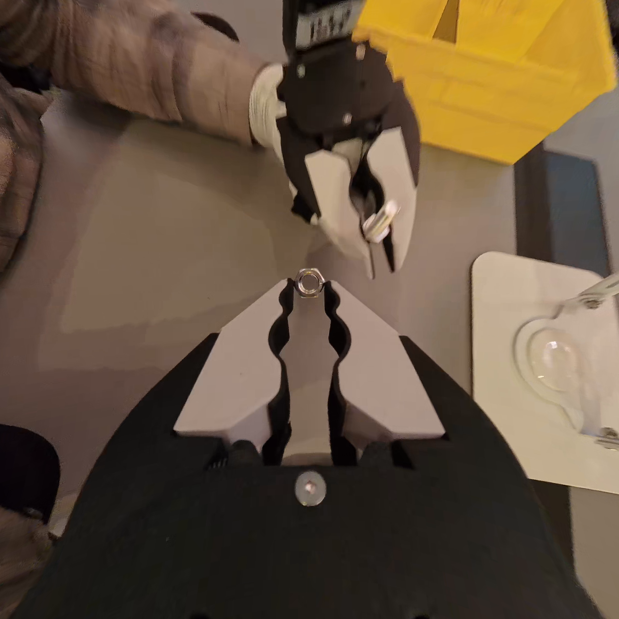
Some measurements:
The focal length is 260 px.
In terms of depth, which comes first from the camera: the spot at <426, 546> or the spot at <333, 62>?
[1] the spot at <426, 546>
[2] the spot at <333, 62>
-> 1
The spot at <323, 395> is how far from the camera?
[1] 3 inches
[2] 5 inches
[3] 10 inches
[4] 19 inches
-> 3
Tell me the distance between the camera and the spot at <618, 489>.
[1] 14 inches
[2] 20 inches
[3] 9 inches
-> 3
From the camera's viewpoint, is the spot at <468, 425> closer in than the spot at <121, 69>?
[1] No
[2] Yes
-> 2
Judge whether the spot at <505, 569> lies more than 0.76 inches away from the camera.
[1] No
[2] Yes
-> 2
